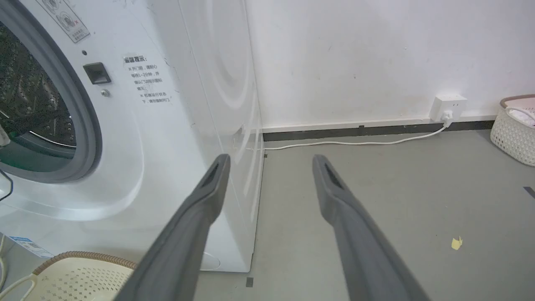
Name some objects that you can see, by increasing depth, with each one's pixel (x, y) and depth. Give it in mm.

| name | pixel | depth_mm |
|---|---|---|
| white washing machine | [148, 93] | 206 |
| white plastic laundry basket | [69, 276] | 431 |
| yellow paper scrap | [456, 244] | 474 |
| white power socket | [456, 103] | 704 |
| white power cord | [447, 116] | 724 |

